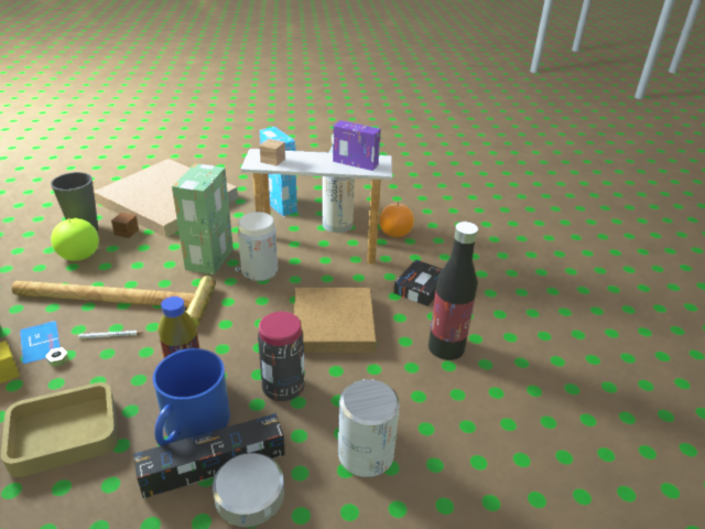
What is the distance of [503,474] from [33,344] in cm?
74.2

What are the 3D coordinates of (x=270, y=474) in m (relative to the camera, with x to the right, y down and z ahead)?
(-0.101, 0.258, 0.728)

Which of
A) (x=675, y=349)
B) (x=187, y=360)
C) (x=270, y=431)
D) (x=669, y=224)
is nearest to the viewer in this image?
(x=270, y=431)

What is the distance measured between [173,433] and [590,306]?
29.15 inches

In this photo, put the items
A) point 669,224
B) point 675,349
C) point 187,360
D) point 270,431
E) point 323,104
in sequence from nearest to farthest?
point 270,431 → point 187,360 → point 675,349 → point 669,224 → point 323,104

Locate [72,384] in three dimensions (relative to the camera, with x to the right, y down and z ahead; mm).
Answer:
(-417, 178, 882)

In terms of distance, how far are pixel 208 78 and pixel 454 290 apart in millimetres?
1454

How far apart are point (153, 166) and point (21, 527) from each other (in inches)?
34.80

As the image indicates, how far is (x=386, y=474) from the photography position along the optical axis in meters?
0.77

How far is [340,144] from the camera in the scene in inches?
41.46

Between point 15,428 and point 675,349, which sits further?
point 675,349

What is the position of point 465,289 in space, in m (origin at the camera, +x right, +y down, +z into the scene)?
(0.165, 0.036, 0.867)

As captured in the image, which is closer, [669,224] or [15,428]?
[15,428]

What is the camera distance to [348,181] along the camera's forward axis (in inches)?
46.45

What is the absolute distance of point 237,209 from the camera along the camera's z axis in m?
1.31

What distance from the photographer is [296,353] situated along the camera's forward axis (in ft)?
2.69

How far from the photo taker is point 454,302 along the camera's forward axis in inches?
34.61

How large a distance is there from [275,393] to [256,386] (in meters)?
0.05

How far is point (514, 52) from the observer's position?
2.37 metres

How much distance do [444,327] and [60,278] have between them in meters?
0.70

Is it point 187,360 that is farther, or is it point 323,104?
point 323,104

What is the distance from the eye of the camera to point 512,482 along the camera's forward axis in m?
0.77

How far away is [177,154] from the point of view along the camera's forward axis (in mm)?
1519
